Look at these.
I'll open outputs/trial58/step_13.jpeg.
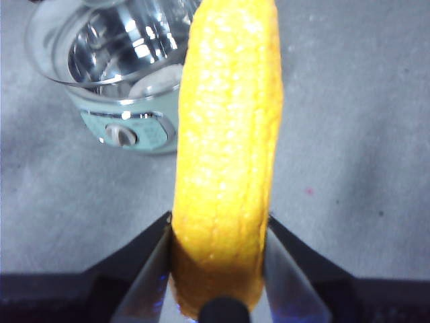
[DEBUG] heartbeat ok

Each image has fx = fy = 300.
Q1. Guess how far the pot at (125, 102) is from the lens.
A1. 349 millimetres

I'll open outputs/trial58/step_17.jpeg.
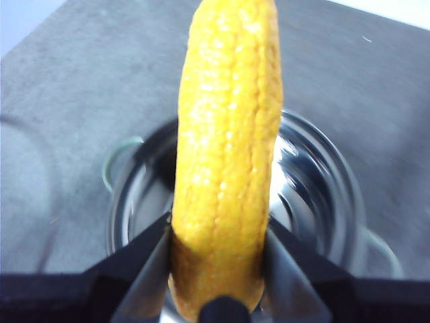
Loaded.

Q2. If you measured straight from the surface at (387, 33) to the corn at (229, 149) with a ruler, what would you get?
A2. 523 millimetres

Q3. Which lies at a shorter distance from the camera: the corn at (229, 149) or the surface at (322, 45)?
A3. the corn at (229, 149)

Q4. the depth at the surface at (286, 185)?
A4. 347 millimetres

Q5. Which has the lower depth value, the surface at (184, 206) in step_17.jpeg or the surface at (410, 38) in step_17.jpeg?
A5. the surface at (184, 206) in step_17.jpeg

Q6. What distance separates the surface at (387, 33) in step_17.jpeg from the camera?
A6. 495 millimetres

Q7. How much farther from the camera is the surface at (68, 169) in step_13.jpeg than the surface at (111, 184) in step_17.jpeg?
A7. 141 millimetres

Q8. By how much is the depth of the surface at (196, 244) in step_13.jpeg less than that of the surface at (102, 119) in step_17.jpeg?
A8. 434 millimetres

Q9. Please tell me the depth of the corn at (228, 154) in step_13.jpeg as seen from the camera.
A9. 97 millimetres

